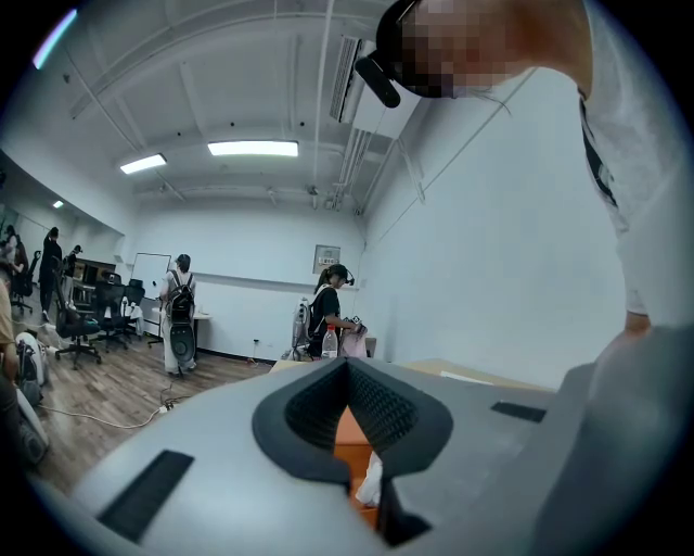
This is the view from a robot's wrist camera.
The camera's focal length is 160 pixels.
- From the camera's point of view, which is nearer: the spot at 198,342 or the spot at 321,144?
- the spot at 321,144
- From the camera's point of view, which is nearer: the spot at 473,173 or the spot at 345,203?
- the spot at 473,173
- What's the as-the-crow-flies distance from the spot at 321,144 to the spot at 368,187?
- roughly 1.1 m
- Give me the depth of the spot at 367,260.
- roughly 2.9 m
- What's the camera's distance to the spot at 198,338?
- roughly 2.4 m
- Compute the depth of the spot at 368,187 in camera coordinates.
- roughly 2.7 m
